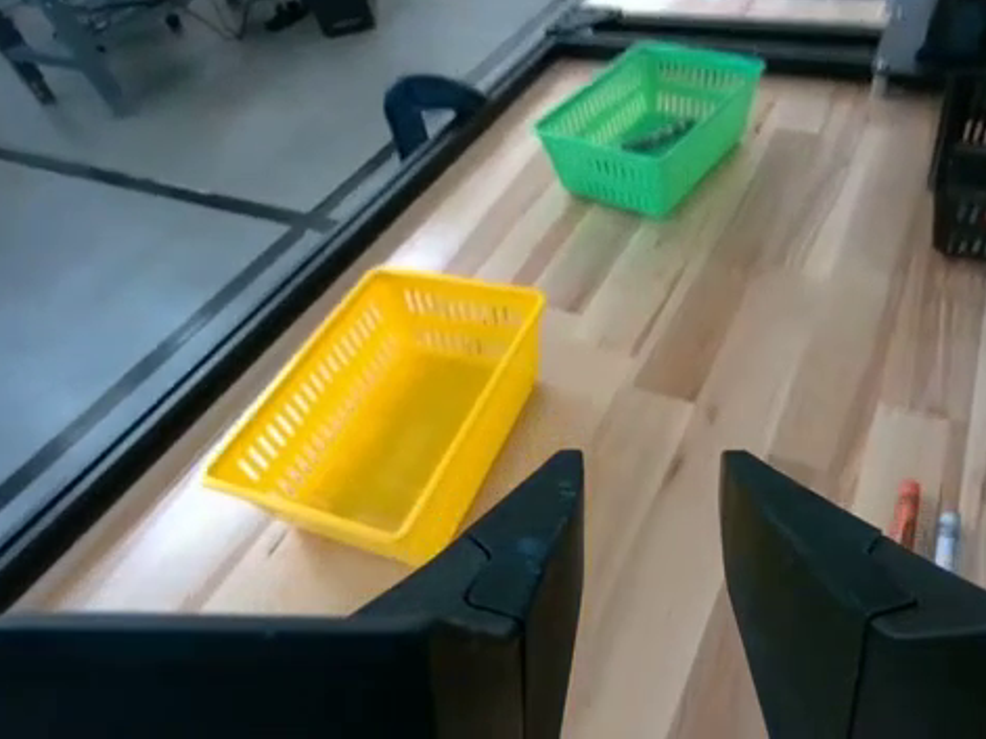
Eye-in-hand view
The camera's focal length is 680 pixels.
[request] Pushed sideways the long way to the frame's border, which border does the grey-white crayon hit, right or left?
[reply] Left
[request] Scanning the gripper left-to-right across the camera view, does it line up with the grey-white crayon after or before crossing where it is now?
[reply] After
